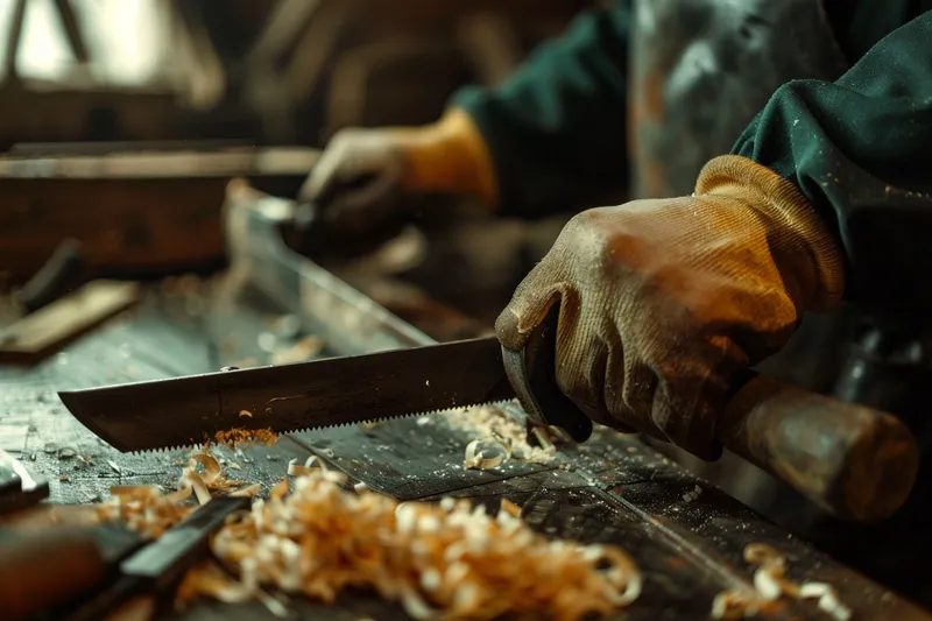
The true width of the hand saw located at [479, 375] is 5 cm.
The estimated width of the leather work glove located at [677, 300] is 11 cm.
